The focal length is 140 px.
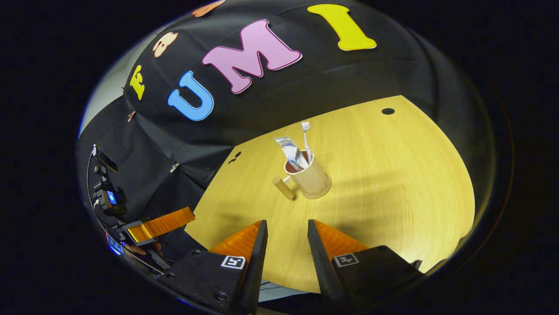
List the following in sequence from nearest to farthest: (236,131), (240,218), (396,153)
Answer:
(396,153) → (240,218) → (236,131)

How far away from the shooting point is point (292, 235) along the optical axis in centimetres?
28.3

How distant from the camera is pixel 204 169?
1067 millimetres

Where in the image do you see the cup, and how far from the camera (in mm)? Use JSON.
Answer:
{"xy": [312, 177], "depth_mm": 309}

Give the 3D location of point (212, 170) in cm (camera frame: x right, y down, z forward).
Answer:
(-57.6, 8.5, 109.2)

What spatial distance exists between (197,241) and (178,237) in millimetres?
419

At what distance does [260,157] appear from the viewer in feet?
2.226

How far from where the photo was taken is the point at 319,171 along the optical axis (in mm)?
314

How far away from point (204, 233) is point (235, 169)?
1.331 ft

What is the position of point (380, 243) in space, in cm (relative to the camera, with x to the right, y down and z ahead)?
(17.8, 16.5, 16.0)

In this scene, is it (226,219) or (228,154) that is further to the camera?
(228,154)

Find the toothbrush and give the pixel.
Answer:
[306, 138]

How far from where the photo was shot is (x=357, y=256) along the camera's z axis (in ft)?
0.199

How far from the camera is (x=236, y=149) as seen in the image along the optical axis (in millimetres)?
925

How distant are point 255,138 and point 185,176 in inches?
29.23

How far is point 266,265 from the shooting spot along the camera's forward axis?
242 mm

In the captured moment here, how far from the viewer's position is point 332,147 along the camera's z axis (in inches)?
17.17

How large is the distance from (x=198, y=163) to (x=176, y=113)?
1.664 feet

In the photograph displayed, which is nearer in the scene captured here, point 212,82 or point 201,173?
point 212,82

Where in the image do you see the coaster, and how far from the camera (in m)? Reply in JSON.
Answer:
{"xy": [322, 194], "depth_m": 0.325}

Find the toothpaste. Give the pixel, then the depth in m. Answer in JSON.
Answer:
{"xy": [288, 151], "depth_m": 0.330}
